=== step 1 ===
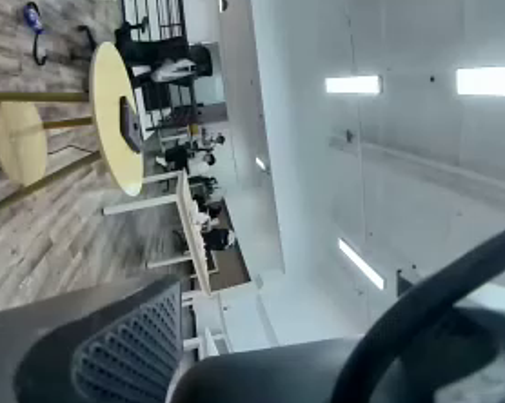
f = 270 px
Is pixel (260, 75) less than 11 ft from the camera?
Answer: no
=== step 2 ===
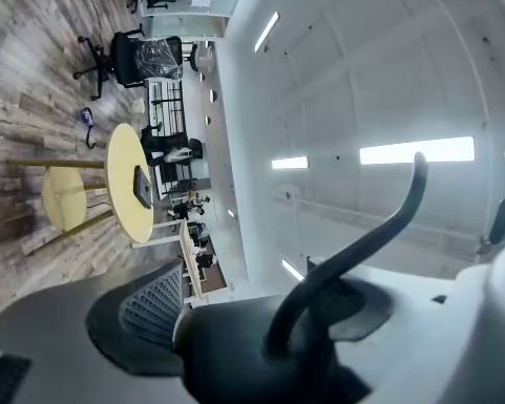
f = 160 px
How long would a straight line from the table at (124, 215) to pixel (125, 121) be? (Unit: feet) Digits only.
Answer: 9.1
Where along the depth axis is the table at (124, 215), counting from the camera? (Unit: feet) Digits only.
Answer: 1.8
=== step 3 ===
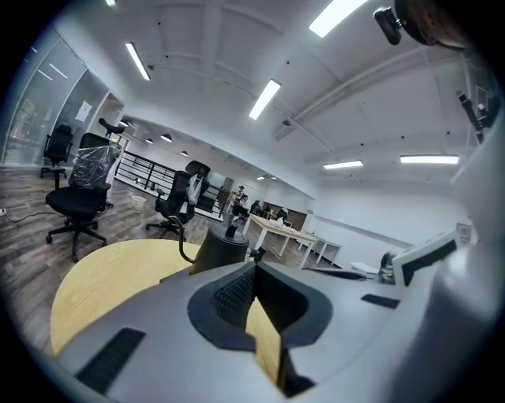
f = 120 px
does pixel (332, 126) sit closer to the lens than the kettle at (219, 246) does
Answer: no
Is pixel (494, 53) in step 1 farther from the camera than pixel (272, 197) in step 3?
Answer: no
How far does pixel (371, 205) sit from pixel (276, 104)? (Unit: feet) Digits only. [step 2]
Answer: 13.3
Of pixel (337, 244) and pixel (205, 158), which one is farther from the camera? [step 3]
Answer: pixel (205, 158)
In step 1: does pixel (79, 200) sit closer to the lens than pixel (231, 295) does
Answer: yes
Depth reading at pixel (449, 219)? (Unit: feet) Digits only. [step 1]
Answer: 9.9
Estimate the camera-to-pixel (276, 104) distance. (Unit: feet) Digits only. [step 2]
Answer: 14.9
